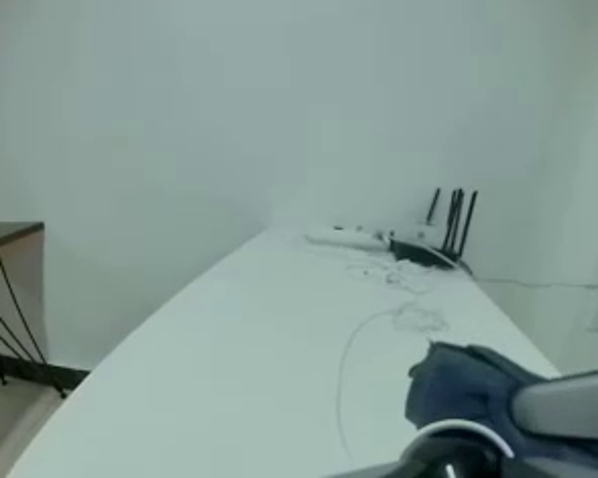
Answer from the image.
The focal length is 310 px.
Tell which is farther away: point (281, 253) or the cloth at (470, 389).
Probably point (281, 253).
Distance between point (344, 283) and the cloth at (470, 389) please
My estimate is 492 mm.
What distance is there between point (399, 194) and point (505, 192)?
roughly 382 mm
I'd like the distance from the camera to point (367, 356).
Depth: 365 mm.
